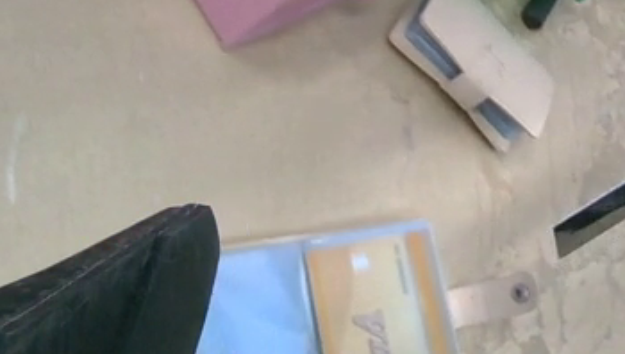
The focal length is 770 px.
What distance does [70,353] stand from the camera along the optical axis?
4.12 inches

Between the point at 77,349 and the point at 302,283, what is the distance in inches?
10.73

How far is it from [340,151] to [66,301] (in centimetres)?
32.1

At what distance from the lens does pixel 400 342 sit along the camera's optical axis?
1.262ft

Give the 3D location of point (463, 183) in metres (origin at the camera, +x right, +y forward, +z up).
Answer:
(0.091, 0.459, -0.004)

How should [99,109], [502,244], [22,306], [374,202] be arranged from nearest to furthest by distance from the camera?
[22,306] < [99,109] < [374,202] < [502,244]

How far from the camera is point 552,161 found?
0.504 meters

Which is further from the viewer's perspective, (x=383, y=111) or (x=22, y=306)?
(x=383, y=111)

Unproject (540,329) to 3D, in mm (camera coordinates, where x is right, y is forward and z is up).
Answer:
(139, 461, -93)

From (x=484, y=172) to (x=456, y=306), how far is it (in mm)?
88

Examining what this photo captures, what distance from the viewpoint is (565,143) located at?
0.515m

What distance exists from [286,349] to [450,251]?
0.403ft

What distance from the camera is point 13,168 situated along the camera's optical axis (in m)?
0.341

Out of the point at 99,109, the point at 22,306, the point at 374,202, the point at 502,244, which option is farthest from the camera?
the point at 502,244

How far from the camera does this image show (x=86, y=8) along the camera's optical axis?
0.372 m

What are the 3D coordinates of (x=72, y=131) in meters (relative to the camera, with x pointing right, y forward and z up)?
(-0.100, 0.356, 0.021)

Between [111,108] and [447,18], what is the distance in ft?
0.625

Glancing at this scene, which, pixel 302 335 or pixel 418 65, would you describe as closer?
pixel 302 335

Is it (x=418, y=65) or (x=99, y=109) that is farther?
(x=418, y=65)

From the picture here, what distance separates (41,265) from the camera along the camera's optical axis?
33.7 centimetres

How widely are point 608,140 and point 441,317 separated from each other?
0.227 m

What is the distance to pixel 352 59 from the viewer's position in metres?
0.440

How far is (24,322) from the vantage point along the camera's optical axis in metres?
0.097
